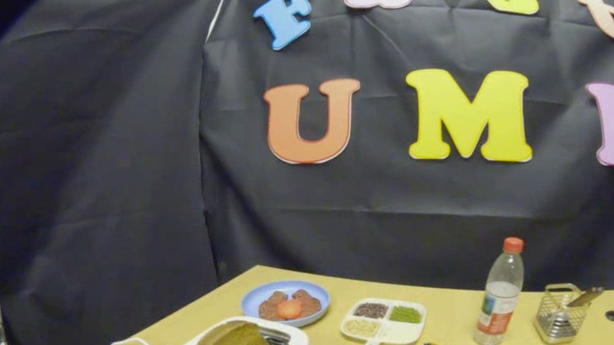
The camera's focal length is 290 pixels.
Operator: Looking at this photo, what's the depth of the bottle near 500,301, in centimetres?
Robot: 33.7
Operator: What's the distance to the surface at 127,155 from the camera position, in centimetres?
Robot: 78.3
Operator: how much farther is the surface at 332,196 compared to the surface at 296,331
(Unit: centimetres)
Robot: 61.5
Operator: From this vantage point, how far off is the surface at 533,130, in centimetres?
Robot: 62.5
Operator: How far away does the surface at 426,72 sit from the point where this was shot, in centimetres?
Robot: 76.1
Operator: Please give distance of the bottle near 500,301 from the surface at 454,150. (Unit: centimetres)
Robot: 51.8
